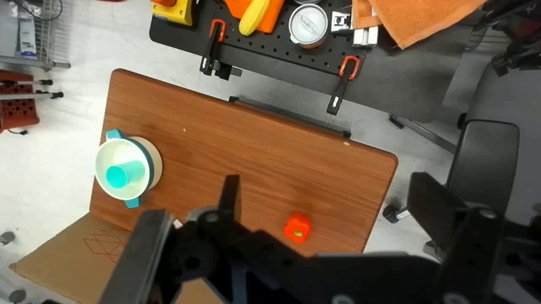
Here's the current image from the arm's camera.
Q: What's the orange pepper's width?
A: About 2.0 in.
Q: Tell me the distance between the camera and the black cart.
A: About 24.1 in.
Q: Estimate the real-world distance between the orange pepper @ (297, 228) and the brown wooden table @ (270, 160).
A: About 5.4 in.
